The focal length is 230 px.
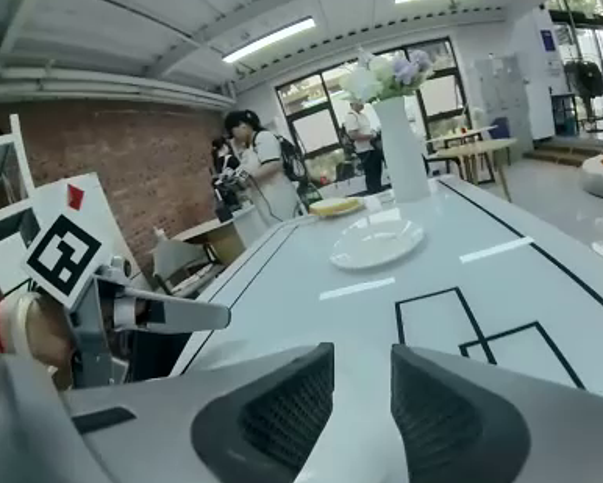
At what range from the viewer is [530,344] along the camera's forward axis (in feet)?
0.352

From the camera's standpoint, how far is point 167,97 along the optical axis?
292.7 centimetres

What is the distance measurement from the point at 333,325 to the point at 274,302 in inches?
4.74

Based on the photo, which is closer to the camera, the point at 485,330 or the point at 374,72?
the point at 485,330

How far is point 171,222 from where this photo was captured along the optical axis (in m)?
2.927

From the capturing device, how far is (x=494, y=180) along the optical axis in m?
2.308

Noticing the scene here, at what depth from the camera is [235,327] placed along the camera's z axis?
313 millimetres

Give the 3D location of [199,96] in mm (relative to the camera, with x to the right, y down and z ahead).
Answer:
(-1671, -2172, 3287)

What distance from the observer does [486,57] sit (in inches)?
101.87

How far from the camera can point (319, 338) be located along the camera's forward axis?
0.227m

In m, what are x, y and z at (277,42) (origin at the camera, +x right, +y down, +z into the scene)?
(-0.539, -3.033, 3.051)

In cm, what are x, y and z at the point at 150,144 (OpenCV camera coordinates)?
(-198.0, -118.6, 278.9)

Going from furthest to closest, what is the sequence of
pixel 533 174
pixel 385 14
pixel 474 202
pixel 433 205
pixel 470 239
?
pixel 385 14 > pixel 533 174 > pixel 433 205 > pixel 474 202 > pixel 470 239

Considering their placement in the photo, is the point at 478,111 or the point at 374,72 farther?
the point at 478,111

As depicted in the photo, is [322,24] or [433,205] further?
[322,24]

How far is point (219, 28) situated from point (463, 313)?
336.0cm

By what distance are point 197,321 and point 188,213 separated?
11.054 ft

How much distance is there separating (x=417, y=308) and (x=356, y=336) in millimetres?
64

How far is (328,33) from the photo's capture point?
120.63 inches

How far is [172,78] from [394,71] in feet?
12.812

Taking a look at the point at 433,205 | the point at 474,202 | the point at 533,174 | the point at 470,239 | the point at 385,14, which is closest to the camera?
the point at 470,239

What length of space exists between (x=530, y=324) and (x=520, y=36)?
5.585m

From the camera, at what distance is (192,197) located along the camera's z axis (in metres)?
3.347
